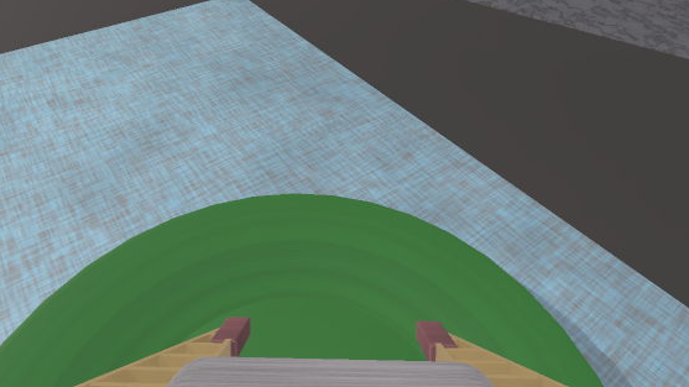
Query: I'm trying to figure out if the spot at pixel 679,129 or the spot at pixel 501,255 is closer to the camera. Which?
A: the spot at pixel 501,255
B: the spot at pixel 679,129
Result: A
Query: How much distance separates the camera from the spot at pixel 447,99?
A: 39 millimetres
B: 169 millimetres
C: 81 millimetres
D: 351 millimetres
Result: D
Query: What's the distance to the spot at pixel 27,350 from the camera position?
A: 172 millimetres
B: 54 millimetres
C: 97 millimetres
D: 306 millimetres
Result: A
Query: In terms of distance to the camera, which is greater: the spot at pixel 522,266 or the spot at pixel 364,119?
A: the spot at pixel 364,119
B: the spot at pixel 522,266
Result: A
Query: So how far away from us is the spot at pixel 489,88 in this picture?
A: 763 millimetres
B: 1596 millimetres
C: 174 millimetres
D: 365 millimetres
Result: D
